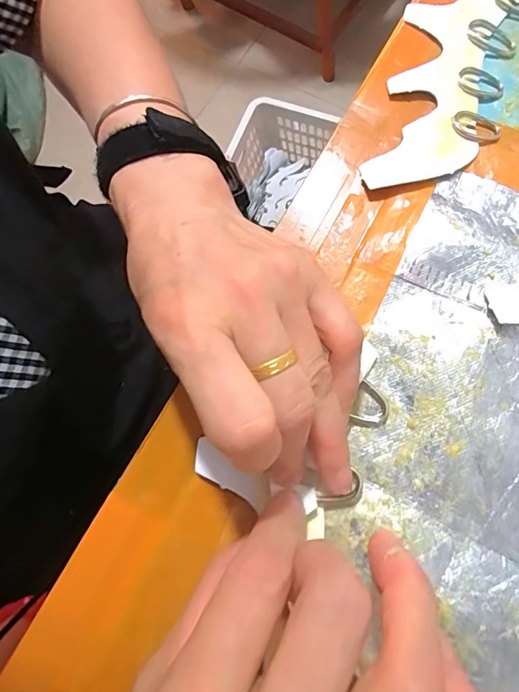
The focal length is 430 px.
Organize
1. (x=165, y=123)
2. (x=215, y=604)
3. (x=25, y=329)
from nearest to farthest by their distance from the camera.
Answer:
(x=215, y=604), (x=165, y=123), (x=25, y=329)

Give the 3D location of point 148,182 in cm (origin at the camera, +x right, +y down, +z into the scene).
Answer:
(-5.1, -8.1, 20.6)

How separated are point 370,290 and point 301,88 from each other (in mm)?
1194

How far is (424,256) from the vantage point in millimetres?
203

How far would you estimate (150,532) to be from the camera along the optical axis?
0.705ft

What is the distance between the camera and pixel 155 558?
213mm

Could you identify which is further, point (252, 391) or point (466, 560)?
point (466, 560)

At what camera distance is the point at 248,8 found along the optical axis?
3.483ft

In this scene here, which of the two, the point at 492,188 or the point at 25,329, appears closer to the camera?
the point at 492,188

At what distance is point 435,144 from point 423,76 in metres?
0.050

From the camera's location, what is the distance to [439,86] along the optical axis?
8.35 inches

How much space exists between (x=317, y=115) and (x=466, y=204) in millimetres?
719

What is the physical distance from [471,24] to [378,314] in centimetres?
19.9

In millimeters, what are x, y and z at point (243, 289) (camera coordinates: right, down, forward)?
(-4, -22, 153)

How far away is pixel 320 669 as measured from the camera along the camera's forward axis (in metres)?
0.127

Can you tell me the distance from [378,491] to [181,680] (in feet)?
0.320

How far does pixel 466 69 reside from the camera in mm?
210

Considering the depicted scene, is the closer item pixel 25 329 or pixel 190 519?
pixel 190 519

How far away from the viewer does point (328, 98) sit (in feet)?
3.658

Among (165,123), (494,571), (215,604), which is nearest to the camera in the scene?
(215,604)

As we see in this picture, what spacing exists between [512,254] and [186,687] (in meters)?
0.202

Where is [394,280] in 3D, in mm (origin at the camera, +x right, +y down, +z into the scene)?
(70, -35, 206)

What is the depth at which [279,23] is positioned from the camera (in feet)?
3.385
